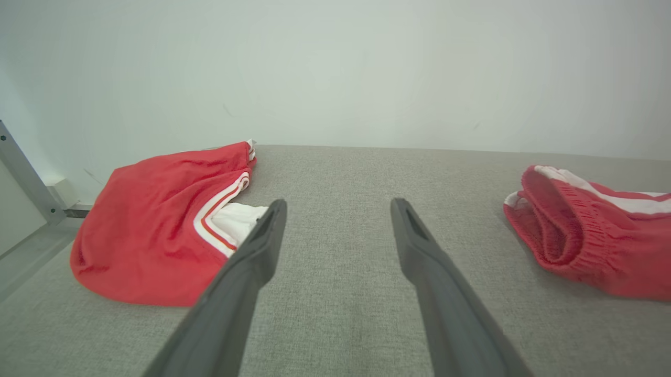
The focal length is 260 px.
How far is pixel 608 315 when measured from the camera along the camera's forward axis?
181mm

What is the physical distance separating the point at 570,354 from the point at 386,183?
0.756ft

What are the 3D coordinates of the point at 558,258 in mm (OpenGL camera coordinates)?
(174, -46, -195)

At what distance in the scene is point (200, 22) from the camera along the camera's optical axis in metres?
0.519

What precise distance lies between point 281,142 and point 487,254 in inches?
21.13

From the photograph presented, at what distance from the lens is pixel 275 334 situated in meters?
0.181

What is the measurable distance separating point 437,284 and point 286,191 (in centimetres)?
27.0

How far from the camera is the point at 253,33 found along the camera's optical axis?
20.67 inches

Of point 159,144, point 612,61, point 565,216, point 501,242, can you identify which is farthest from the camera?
point 159,144

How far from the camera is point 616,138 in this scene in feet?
1.913

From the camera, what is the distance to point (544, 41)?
496 millimetres

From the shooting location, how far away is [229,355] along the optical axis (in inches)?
2.35

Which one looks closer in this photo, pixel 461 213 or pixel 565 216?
pixel 565 216

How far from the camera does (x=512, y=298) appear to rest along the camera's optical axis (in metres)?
0.195

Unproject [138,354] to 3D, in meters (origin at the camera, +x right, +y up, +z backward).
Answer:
(-0.140, -0.108, -0.171)

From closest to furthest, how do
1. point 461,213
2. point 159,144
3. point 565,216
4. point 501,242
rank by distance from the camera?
1. point 565,216
2. point 501,242
3. point 461,213
4. point 159,144

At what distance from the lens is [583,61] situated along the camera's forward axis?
508 millimetres

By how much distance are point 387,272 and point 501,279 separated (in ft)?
0.307

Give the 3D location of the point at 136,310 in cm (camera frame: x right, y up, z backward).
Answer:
(-16.1, -8.8, -19.7)

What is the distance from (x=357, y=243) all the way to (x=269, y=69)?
48.8cm

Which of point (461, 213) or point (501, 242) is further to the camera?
point (461, 213)

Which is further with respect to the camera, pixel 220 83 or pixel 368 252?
pixel 220 83

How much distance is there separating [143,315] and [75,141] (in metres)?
0.800
